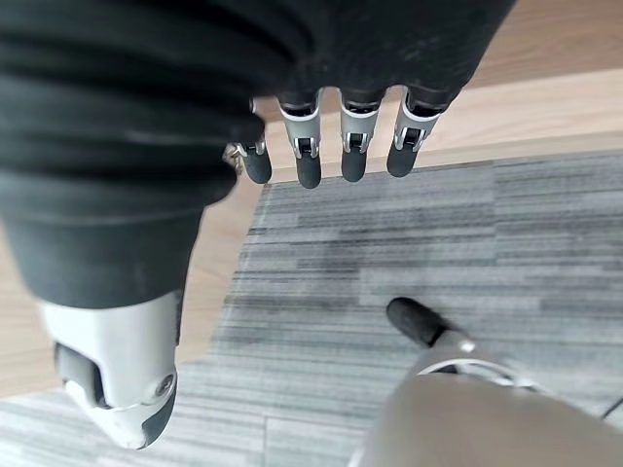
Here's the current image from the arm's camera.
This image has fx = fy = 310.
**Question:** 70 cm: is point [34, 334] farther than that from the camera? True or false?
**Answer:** false

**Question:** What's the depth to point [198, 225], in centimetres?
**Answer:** 7.5 cm

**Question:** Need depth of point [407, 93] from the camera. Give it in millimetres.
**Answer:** 108 mm

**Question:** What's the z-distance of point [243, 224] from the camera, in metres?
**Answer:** 0.686 m

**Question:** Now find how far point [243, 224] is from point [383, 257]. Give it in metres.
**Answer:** 0.308 m

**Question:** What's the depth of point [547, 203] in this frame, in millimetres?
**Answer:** 566 mm

